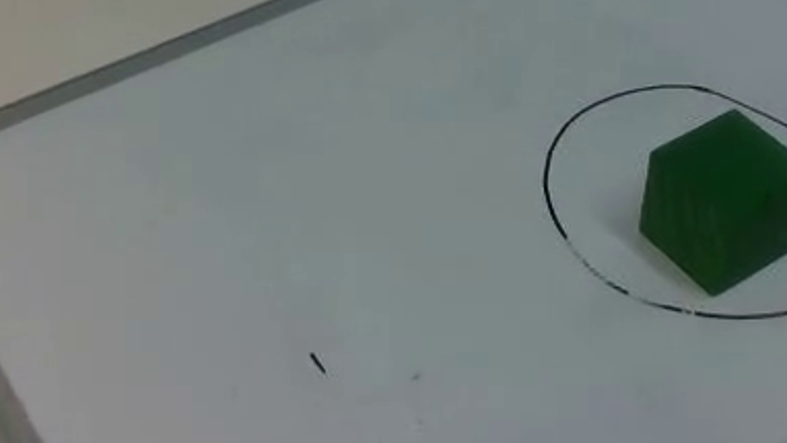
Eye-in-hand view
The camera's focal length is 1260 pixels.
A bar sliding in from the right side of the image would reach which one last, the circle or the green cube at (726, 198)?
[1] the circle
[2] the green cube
1
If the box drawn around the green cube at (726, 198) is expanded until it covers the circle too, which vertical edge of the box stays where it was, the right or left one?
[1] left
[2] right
2
